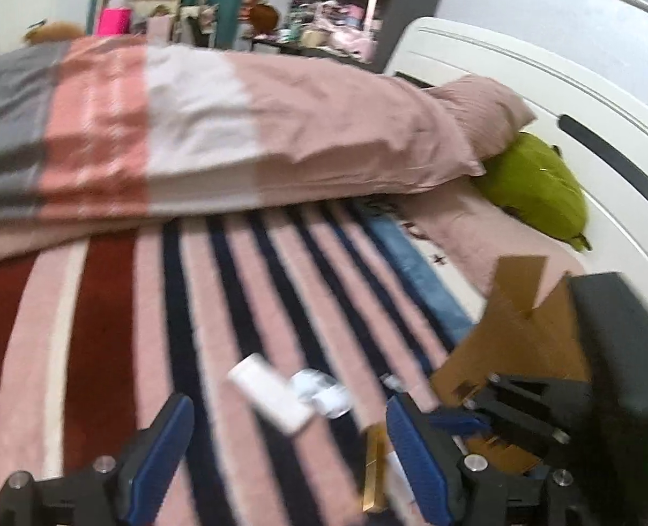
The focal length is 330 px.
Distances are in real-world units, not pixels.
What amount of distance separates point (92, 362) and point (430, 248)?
574mm

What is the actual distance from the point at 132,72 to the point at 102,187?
0.745ft

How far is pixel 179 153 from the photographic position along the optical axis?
1.342 ft

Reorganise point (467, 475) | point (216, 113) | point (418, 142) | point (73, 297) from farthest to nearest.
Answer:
point (418, 142) → point (216, 113) → point (73, 297) → point (467, 475)

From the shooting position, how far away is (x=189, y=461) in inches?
8.30

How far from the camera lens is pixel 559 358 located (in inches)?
12.75

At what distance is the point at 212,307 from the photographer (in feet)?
1.154

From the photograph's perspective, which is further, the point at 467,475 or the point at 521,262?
the point at 521,262

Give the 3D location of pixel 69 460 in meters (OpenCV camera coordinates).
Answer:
(-0.201, 0.151, 0.166)

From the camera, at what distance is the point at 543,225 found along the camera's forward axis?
2.149 ft

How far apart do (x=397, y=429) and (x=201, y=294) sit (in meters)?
0.312

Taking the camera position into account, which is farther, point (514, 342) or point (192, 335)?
point (192, 335)

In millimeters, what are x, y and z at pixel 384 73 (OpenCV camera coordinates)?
(304, -908, 1364)

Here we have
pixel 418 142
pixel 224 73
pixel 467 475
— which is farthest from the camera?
pixel 418 142

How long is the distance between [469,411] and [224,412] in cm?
20.4

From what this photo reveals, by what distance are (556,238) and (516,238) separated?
16.8 cm

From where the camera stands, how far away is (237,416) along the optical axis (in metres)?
0.259

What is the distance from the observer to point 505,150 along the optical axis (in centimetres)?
67.9

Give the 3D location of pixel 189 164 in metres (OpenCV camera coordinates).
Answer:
(-0.179, -0.140, 0.411)

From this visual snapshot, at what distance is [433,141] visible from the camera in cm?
57.5

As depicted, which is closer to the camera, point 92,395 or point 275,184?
point 92,395

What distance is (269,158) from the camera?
465 millimetres

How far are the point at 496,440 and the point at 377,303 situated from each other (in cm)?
23.8
